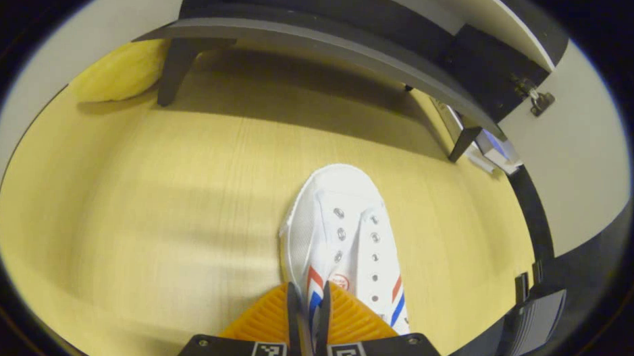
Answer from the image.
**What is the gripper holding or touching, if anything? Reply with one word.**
Shoe

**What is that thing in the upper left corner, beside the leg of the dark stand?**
A yellow, rounded object

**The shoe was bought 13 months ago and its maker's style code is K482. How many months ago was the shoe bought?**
The shoe was bought 13 months ago.

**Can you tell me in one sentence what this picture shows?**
A gripper with orange fingers reaches toward a white sneaker with red and blue stripes on a light wood surface, with a dark raised stand behind it.

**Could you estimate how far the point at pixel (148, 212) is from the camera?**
5.3 inches.

